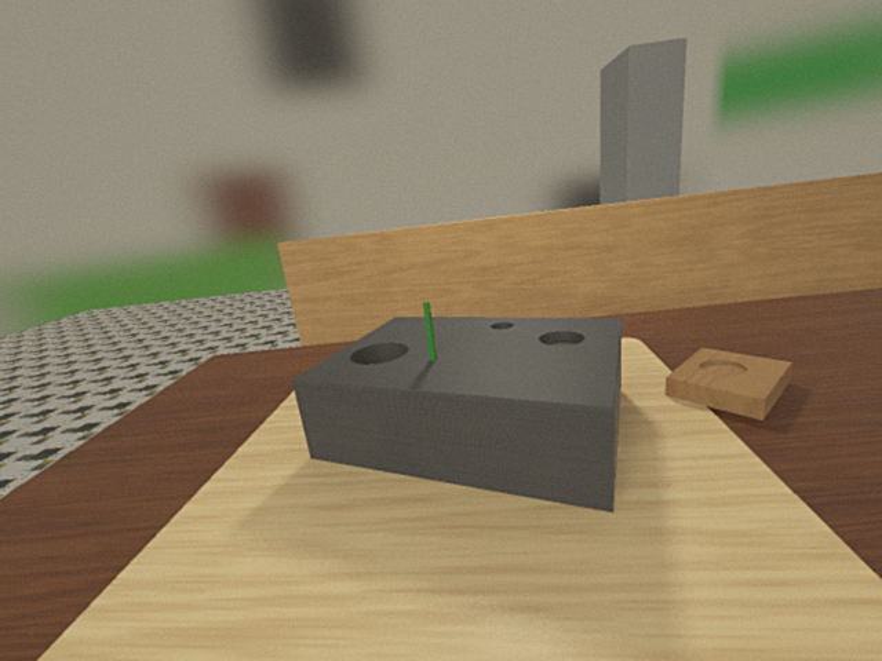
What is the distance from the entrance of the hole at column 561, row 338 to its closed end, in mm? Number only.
7

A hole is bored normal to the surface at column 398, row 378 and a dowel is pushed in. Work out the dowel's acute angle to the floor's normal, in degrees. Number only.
0

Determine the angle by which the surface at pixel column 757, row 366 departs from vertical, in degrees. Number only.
90

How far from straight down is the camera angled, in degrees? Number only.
72

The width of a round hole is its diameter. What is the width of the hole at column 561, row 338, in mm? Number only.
29

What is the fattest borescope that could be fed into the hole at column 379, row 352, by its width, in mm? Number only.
41

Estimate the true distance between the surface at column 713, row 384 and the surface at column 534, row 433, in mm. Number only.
155

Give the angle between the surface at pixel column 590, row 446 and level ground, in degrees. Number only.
90

